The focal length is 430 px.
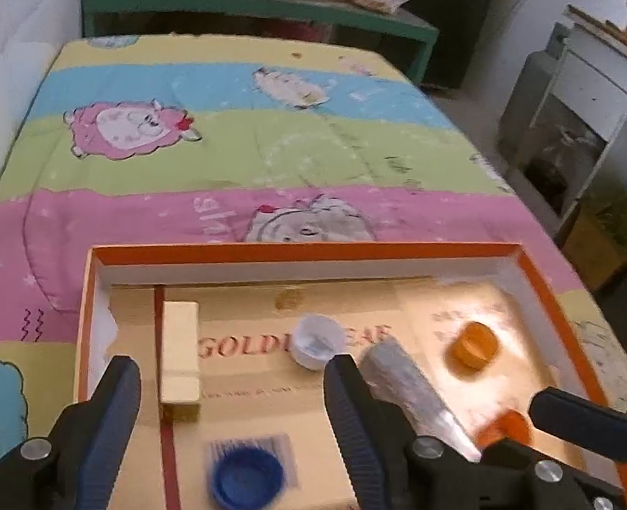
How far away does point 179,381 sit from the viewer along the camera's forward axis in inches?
6.91

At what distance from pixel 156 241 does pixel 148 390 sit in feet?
0.350

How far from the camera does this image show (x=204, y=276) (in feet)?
0.770

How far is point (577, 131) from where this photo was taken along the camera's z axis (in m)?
1.263

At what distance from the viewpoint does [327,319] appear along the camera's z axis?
23.2 cm

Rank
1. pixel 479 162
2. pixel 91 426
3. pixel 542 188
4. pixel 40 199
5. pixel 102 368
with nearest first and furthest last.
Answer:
pixel 91 426 < pixel 102 368 < pixel 40 199 < pixel 479 162 < pixel 542 188

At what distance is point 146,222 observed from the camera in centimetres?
26.8

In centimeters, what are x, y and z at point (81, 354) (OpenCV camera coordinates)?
(-9.8, 4.3, 16.0)

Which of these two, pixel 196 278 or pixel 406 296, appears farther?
pixel 406 296

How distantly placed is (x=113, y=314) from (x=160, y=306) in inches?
1.04

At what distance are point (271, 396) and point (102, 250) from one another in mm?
115

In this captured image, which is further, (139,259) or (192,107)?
(192,107)

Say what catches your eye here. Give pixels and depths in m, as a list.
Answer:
- gold block [178,354]: 0.185 m
- shallow orange-rimmed box [295,249]: 0.242 m
- floral-patterned long box [413,388]: 0.201 m
- striped cartoon quilt [240,128]: 0.379 m

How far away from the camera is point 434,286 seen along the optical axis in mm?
292

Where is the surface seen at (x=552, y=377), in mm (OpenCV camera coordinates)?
(171, 83, 258)

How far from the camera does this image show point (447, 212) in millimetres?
368

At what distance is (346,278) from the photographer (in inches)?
10.68

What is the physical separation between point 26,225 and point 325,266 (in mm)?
199
